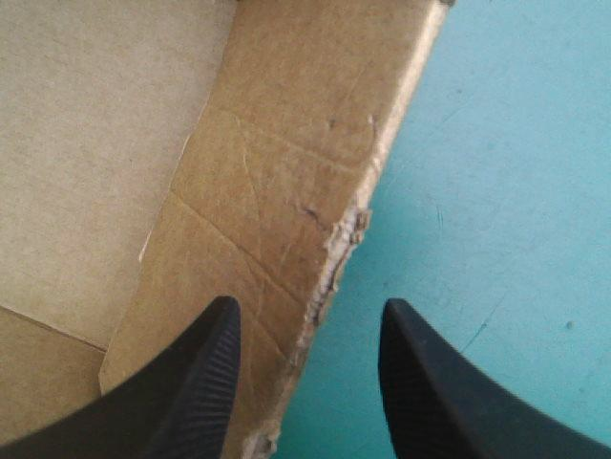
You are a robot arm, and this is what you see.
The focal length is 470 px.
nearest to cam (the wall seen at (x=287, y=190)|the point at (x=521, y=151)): wall seen at (x=287, y=190)
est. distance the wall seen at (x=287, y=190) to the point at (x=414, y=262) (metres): 0.11
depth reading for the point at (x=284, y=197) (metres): 0.14
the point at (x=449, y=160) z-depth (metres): 0.22
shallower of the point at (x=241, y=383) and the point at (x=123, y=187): point at (x=241, y=383)
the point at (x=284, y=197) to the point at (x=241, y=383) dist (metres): 0.05
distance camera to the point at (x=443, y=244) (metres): 0.22
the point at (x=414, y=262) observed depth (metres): 0.22
